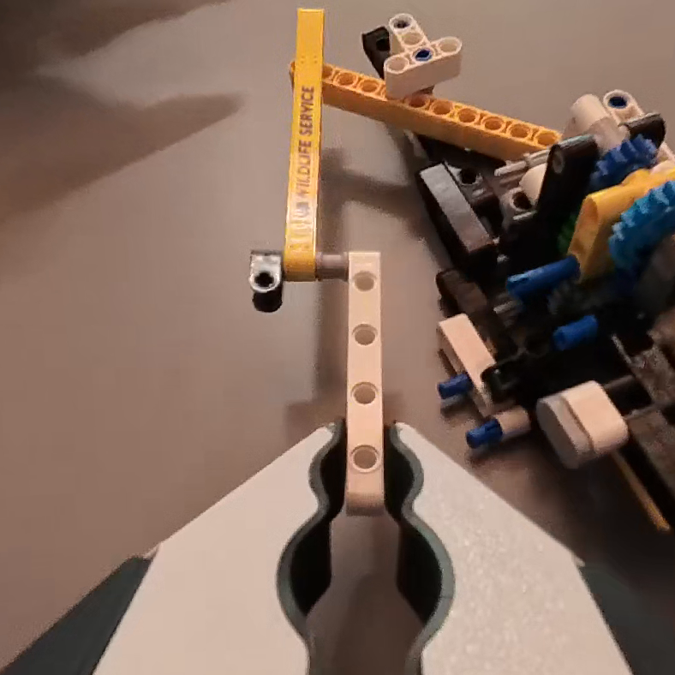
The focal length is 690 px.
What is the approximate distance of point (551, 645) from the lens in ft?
0.243

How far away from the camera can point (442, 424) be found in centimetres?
18.3

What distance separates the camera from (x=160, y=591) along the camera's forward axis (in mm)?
85

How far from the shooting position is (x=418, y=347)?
0.198 m

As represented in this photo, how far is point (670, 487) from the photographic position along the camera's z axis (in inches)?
4.90
